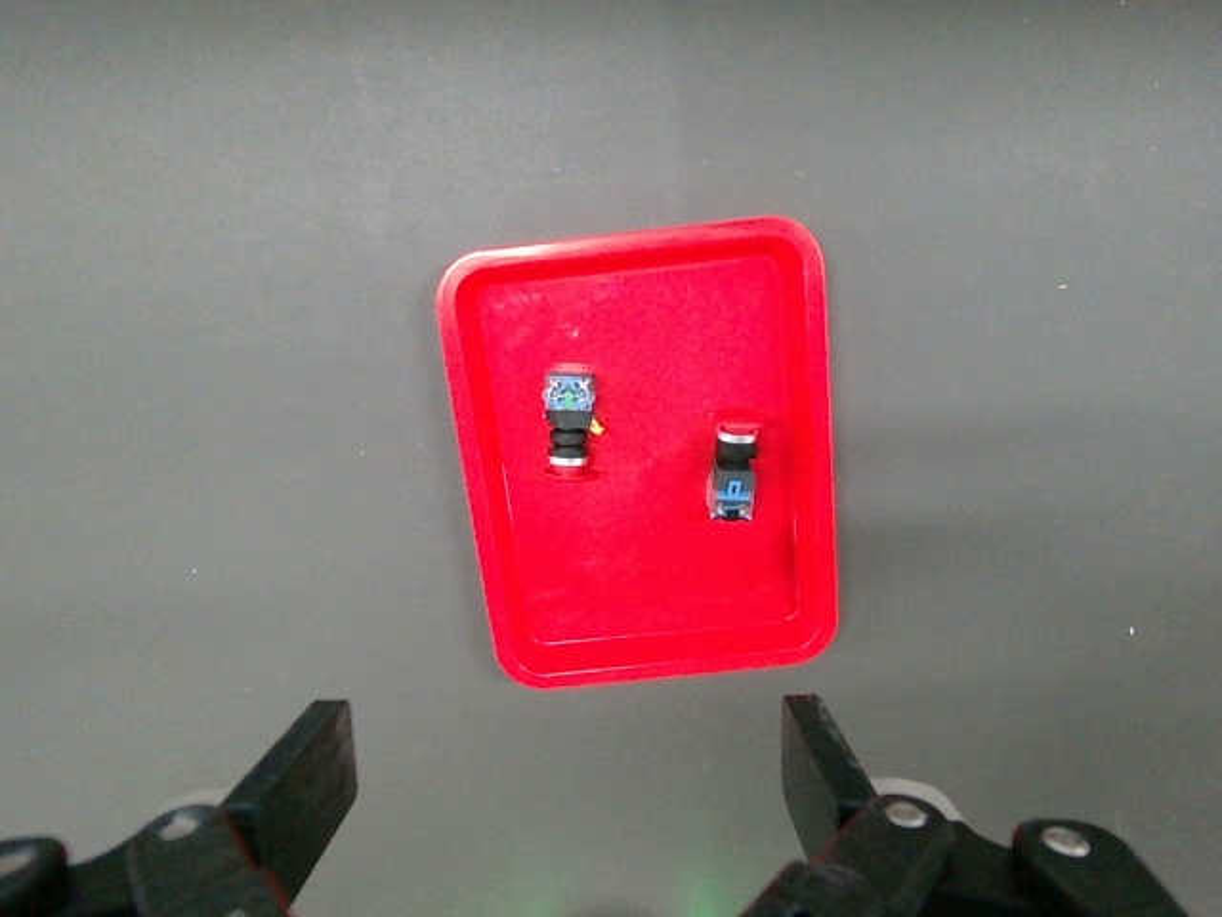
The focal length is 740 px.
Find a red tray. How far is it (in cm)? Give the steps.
Position in the image: (697, 323)
Endpoints: (624, 235), (673, 673)
Size in the image = sqrt((673 - 624)^2 + (673 - 235)^2) = 441 px
Actual size ≈ 33.3 cm
Distance = focal length * actual size / size in the image = 740 * 33.3 / 441 = 55.9 cm
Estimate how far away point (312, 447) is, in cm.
55.9
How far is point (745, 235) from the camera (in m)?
0.50
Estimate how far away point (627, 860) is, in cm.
65.4
